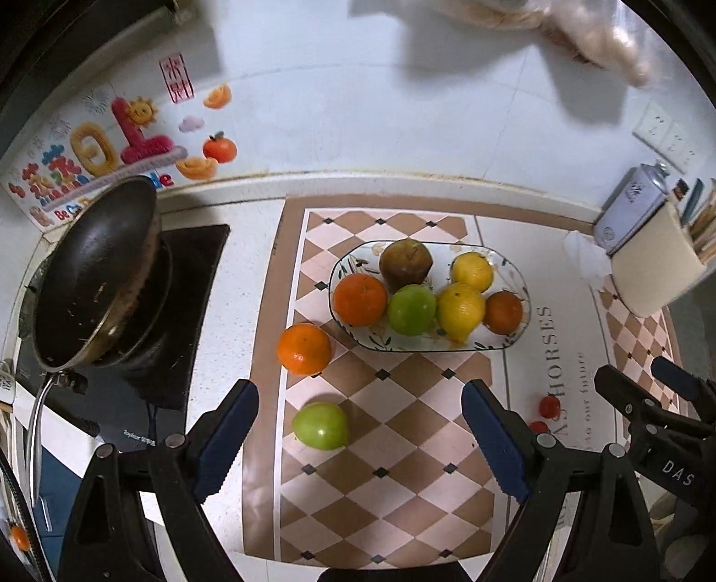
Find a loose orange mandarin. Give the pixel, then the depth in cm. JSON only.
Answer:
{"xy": [304, 348], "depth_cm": 29.6}

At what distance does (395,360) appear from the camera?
33.7cm

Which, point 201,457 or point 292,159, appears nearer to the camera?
point 201,457

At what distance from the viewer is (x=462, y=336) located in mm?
315

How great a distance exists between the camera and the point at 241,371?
0.329 meters

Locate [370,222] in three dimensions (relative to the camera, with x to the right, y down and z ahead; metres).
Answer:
(0.019, -0.110, 0.441)

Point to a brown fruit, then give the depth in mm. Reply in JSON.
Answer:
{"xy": [406, 265], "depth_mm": 329}

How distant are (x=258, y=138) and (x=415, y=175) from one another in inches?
10.27

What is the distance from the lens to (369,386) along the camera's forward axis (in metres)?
0.322

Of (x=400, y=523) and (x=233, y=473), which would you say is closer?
(x=400, y=523)

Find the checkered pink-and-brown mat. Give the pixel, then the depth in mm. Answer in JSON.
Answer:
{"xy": [403, 450], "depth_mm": 284}

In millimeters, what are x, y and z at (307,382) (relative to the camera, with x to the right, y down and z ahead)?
(-61, 111, 324)

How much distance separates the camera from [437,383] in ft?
1.057

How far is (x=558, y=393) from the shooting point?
30.5 centimetres

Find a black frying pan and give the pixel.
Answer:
[91, 285]

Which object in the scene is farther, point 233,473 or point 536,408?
point 536,408

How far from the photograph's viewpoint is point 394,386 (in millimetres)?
322

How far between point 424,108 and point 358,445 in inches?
17.49

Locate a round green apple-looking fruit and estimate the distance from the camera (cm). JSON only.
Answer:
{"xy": [320, 426], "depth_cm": 25.8}

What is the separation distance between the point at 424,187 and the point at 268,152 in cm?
26.5

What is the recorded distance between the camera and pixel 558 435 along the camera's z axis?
277 mm

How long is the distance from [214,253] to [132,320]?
0.600 feet

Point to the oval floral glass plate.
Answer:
(522, 308)
